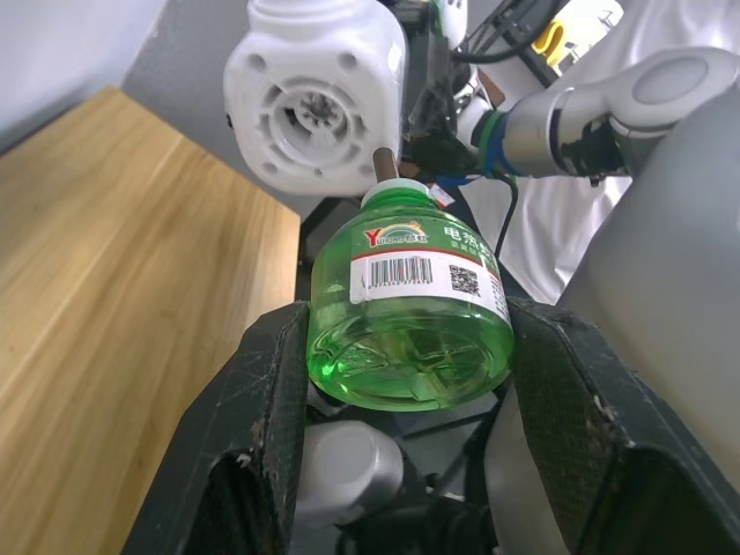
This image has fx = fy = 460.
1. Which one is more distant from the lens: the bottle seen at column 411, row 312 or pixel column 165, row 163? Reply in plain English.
Between the bottle seen at column 411, row 312 and pixel column 165, row 163, the one lying at greater depth is pixel column 165, row 163.
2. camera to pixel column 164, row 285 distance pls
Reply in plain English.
Relative to the camera, pixel column 164, row 285 sits at a depth of 40.1 cm.
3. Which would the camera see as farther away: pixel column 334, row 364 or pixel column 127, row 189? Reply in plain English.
Of pixel column 334, row 364 and pixel column 127, row 189, the more remote from the camera is pixel column 127, row 189.
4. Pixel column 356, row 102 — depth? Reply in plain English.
The z-distance from the camera to pixel column 356, row 102 is 13.5 cm.
